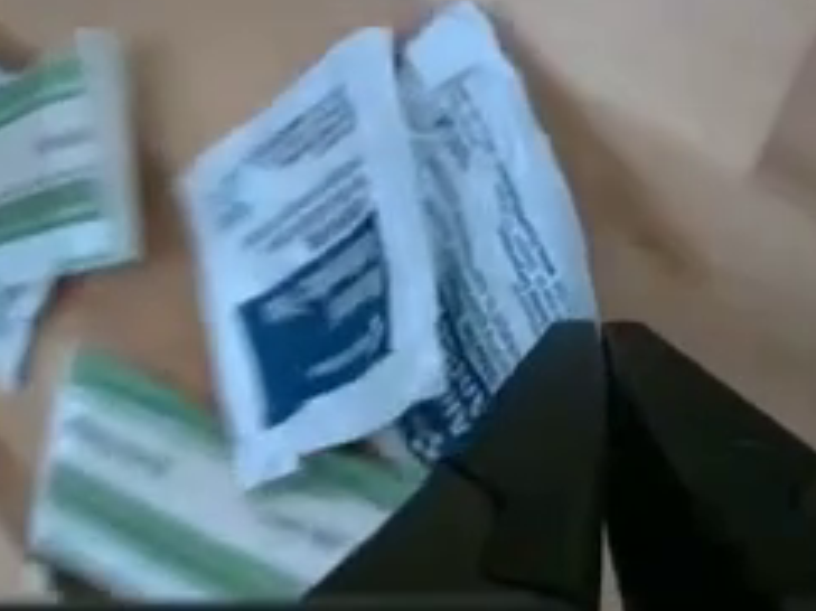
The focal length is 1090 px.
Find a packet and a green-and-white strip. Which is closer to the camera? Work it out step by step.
Packet: pixel (303, 189), depth ≈ 15.0 cm
Green-and-white strip: pixel (146, 522), depth ≈ 17.6 cm
Comparison: 15.0 < 17.6
Answer: packet
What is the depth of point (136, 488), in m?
0.177
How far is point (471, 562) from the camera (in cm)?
6.1
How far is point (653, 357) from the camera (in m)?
0.094
